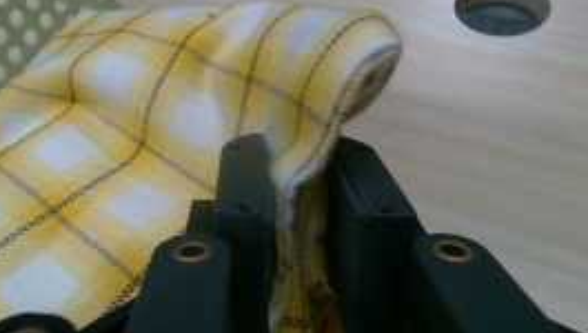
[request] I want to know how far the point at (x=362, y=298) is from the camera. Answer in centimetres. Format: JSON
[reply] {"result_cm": 7.8}
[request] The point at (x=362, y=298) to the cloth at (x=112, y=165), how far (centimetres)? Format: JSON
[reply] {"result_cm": 8.0}
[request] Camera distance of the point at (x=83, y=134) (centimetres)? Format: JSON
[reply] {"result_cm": 13.5}
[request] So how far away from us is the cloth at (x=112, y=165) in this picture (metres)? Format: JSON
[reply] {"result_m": 0.126}
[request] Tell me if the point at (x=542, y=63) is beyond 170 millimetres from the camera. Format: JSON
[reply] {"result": true}
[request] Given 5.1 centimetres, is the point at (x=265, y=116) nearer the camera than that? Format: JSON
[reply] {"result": false}
